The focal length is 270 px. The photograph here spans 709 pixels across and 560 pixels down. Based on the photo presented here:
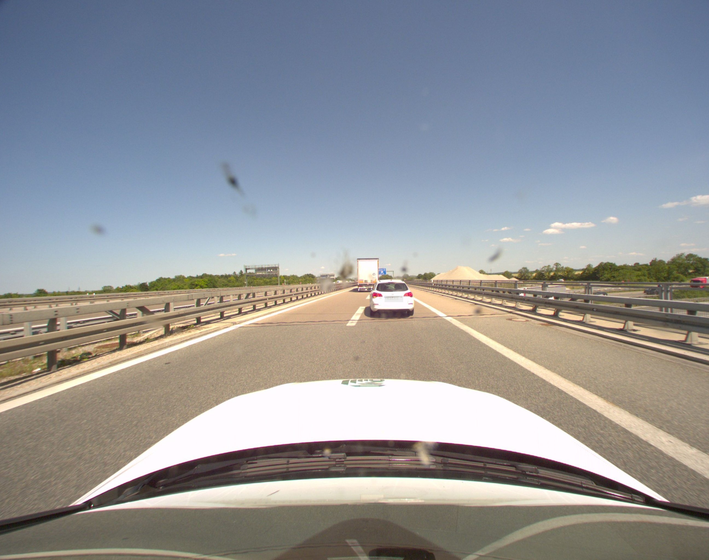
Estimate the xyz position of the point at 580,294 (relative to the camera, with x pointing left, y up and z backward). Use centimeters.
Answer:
(-680, -50, -818)

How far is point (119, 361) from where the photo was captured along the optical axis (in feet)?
17.0

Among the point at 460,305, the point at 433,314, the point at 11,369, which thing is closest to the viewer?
the point at 11,369

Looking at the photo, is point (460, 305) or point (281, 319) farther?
point (460, 305)

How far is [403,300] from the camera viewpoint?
9525 millimetres

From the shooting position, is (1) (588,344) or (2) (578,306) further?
(2) (578,306)

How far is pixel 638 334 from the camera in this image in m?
6.18

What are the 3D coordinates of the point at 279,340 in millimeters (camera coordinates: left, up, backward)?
(2010, -1545, -6696)

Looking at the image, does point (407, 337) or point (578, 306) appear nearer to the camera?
point (407, 337)

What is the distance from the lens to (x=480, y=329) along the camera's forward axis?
7.55 m

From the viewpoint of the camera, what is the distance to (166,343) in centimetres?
637

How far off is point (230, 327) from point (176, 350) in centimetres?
260

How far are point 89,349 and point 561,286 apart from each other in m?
15.3

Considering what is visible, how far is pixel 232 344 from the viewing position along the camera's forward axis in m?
6.45

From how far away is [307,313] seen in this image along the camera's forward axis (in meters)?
11.9

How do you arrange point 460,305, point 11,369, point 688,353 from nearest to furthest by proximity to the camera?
point 688,353 < point 11,369 < point 460,305

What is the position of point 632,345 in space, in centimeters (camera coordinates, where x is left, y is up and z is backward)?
(-576, -140, -560)

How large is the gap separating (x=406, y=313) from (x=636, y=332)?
20.3 ft

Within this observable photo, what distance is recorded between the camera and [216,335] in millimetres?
7477

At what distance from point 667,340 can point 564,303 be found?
9.93 ft

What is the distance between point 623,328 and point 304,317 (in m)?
9.84

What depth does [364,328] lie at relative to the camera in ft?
26.6

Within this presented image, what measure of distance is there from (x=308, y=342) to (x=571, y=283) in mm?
9917
